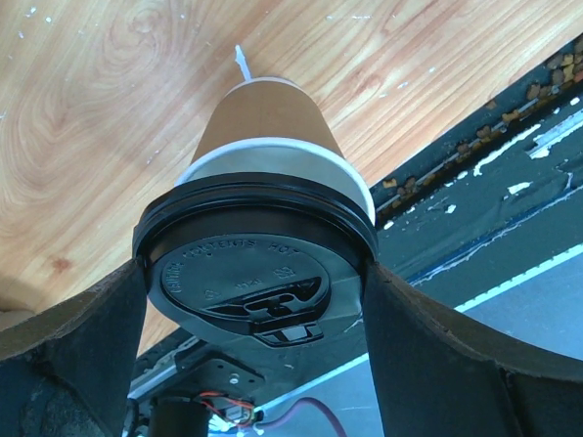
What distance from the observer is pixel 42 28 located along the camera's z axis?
0.668 feet

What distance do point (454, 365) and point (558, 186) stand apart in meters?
0.260

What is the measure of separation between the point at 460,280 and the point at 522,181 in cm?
9.4

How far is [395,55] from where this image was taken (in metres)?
0.226

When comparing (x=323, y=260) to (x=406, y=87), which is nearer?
(x=323, y=260)

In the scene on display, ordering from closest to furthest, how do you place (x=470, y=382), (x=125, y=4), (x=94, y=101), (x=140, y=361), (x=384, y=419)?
(x=470, y=382)
(x=384, y=419)
(x=125, y=4)
(x=94, y=101)
(x=140, y=361)

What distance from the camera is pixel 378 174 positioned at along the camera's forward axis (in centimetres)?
27.6

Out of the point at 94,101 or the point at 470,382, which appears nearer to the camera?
the point at 470,382

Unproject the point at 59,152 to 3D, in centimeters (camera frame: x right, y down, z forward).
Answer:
(-14.4, -4.0, 25.0)

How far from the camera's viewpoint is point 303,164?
153 millimetres

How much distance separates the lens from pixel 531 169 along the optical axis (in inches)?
11.09

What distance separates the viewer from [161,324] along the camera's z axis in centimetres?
37.0

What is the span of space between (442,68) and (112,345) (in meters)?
0.214

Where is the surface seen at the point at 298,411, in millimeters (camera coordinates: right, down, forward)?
(8, 217, 478)

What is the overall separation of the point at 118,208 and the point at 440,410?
0.818ft

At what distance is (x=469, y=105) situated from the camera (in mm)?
248

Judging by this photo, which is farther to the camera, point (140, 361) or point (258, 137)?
point (140, 361)

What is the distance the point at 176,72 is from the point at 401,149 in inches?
5.52

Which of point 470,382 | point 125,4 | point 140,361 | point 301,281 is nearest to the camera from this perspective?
point 470,382

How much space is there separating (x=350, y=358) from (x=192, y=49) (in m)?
0.316

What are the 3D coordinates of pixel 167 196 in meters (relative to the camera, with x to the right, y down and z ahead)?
(-0.038, -0.007, 0.128)

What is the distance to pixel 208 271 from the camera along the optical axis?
137 millimetres

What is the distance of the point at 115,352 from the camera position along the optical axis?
0.105 m
